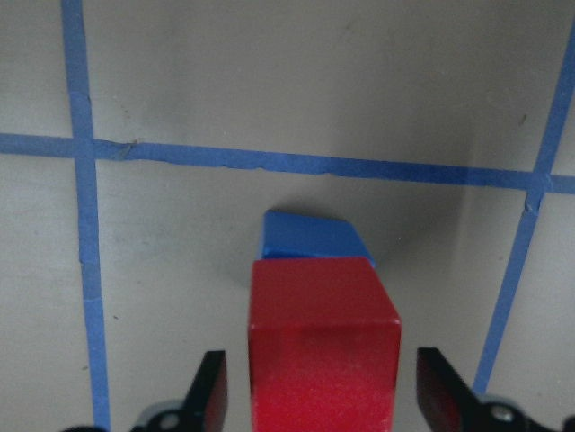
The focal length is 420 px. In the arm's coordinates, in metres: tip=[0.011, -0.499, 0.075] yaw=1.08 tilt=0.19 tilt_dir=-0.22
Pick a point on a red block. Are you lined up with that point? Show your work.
Red block: at (324, 335)
Where the gripper would land: (320, 369)
Error right in the image ~ -0.003 m
Error up in the image ~ 0.033 m
Image right, in the arm's axes = (cos(yaw), sin(yaw)) = (cos(1.08), sin(1.08)) = (0.471, 0.882)
Image up, in the arm's axes = (-sin(yaw), cos(yaw)) = (-0.882, 0.471)
Move = error right * image right + error up * image up = -0.003 * (0.471, 0.882) + 0.033 * (-0.882, 0.471) = (-0.031, 0.013) m
New position = tip + move = (0.011, -0.499) + (-0.031, 0.013) = (-0.020, -0.486) m
Length of the move = sqrt((-0.031)**2 + 0.013**2) = 0.034 m
Lined up (within 0.02 m)? 0.034 >= 0.02, so no
